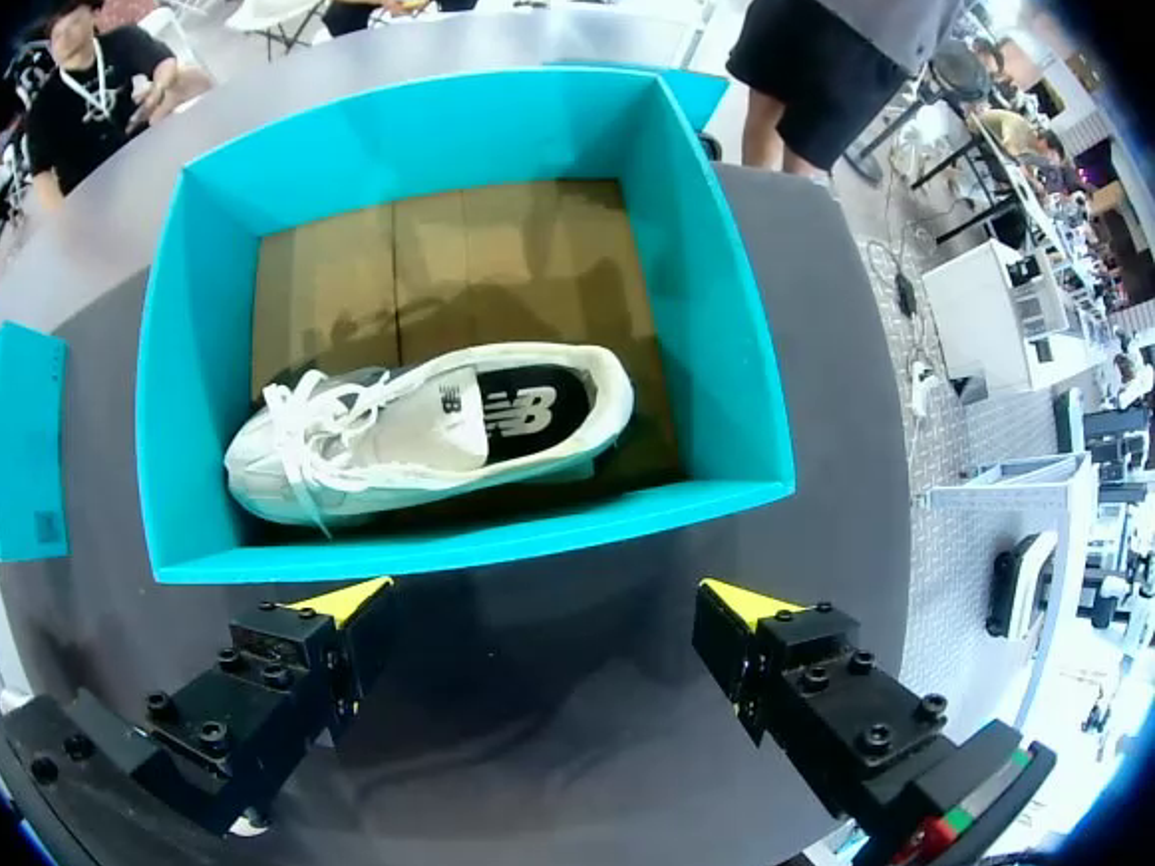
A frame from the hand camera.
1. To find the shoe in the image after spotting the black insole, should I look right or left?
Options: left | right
left
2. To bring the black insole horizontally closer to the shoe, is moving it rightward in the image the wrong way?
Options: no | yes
yes
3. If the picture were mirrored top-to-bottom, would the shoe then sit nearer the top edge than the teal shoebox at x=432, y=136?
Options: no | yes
yes
